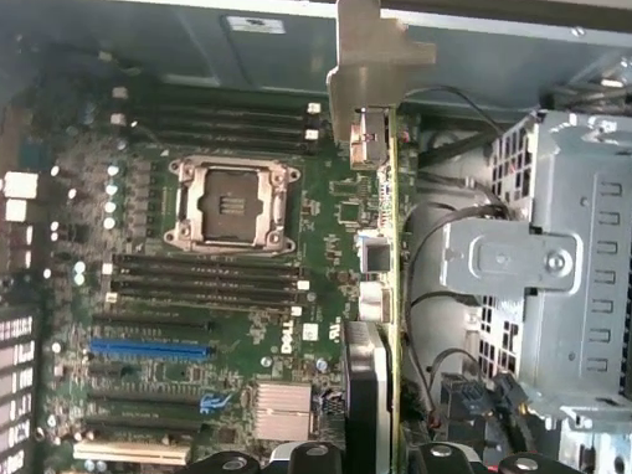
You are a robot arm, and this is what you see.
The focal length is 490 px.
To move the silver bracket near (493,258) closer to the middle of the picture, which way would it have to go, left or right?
left
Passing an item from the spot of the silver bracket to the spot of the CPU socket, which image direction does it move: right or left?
left
